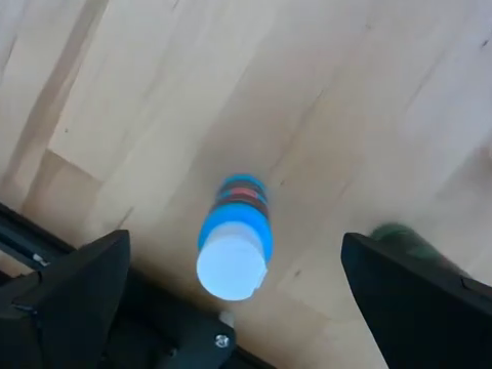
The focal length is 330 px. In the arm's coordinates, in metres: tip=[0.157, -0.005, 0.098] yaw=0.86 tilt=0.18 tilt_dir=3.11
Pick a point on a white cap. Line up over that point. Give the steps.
White cap: pixel (232, 264)
Where the gripper would land: (237, 212)
Error right in the image ≈ -0.001 m
Error up in the image ≈ -0.014 m
Image right, in the arm's axes = (cos(yaw), sin(yaw)) = (cos(0.86), sin(0.86)) = (0.652, 0.758)
Image up, in the arm's axes = (-sin(yaw), cos(yaw)) = (-0.758, 0.652)
Move = error right · image right + error up · image up = -0.001 · (0.652, 0.758) + (-0.014) · (-0.758, 0.652) = (0.010, -0.010) m
New position = tip + move = (0.157, -0.005) + (0.010, -0.010) = (0.167, -0.015) m
Distance to move = √(0.010² + (-0.010)²) = 0.014 m
Lined up already (within 0.02 m)? 0.014 < 0.02, so yes
